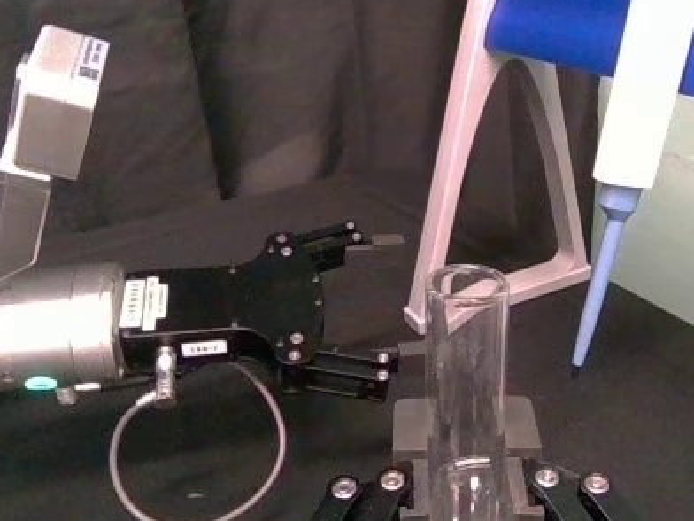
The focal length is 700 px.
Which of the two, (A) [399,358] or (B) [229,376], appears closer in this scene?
(A) [399,358]

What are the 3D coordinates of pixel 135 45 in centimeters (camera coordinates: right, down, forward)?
(-20.5, -20.9, 68.0)

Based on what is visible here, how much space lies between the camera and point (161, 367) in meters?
0.331

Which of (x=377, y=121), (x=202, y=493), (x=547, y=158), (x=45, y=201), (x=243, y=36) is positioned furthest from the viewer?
(x=377, y=121)

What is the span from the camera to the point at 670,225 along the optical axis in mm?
861

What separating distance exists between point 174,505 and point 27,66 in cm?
24.9

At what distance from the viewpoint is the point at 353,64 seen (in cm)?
78.0

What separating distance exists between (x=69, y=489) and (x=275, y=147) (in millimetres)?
464

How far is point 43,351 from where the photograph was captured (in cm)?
32.7

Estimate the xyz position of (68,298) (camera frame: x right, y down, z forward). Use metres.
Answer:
(-0.126, 0.017, 0.331)

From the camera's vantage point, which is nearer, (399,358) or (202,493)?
(399,358)

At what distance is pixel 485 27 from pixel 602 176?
6.87 inches

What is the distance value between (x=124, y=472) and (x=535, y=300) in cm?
32.2

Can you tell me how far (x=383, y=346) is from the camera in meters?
0.518

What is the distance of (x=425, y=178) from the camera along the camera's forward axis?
0.815 m

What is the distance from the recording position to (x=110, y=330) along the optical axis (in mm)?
331

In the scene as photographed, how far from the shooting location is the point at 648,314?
1.710ft

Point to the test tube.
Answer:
(466, 380)
